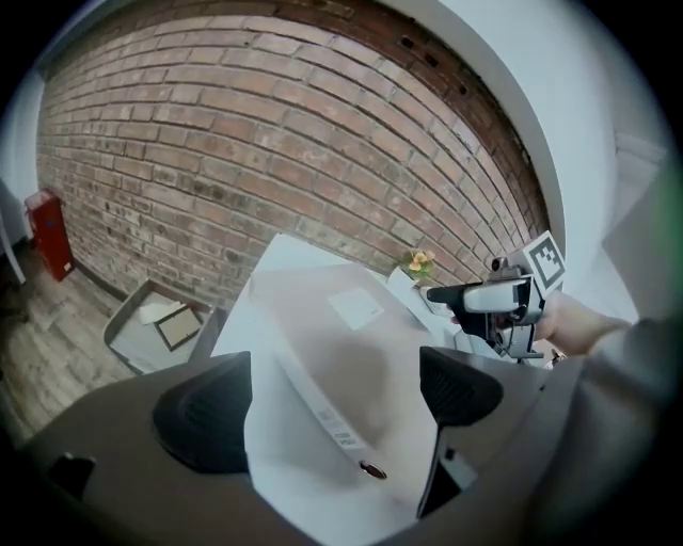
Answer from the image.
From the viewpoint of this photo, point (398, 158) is 0.34 metres away.
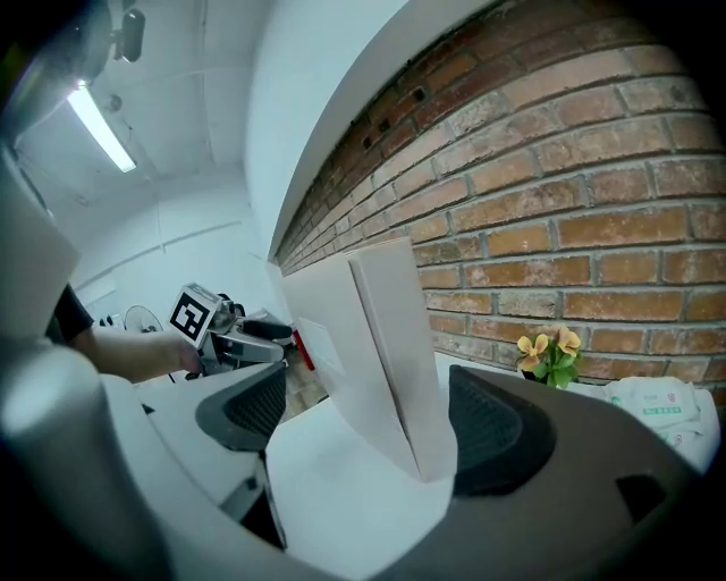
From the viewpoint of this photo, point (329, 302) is 0.12 metres away.
